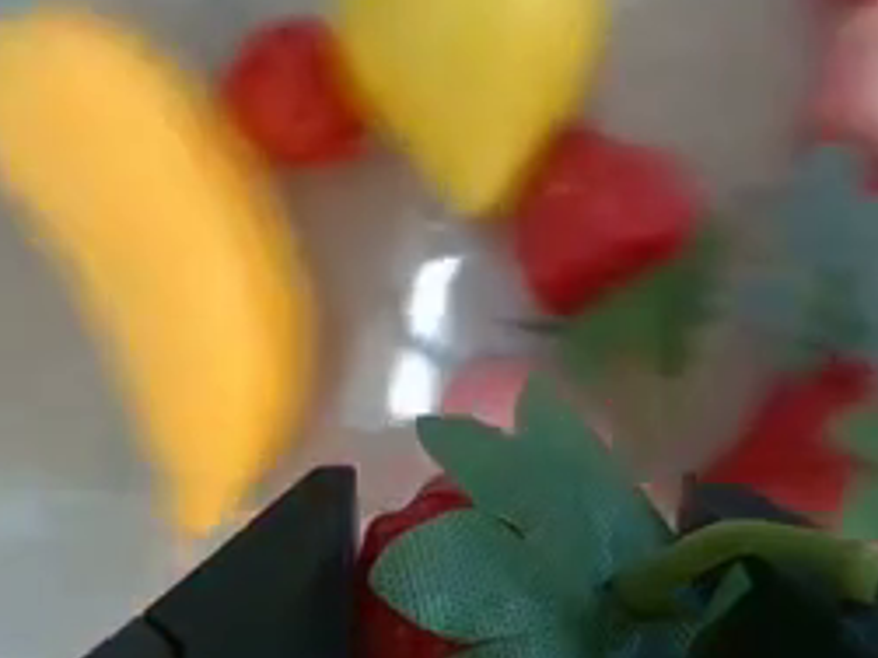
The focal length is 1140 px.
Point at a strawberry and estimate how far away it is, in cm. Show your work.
Position in the image: (610, 204)
Edges: (518, 254), (674, 160)
Size in pixels = sqrt((674 - 518)^2 + (254 - 160)^2) = 182 px
Actual size ≈ 2.9 cm
Depth = focal length * actual size / size in pixels = 1140 * 2.9 / 182 = 18.2 cm
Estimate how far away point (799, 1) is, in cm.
20.2
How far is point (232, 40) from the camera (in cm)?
21.5
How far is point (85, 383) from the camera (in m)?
0.216
